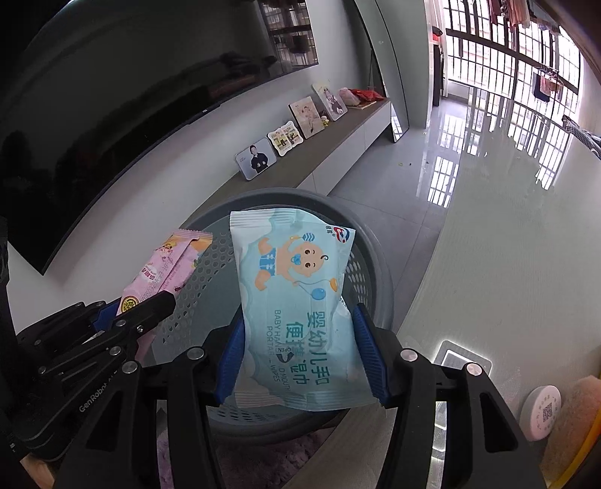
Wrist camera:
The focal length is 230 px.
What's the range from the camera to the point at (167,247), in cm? 15.7 centimetres.
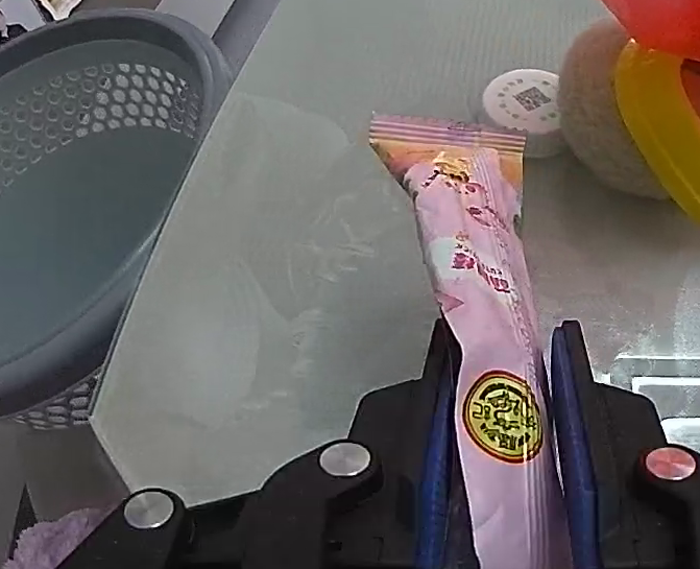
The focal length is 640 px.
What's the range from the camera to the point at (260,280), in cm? 21.1 centimetres.
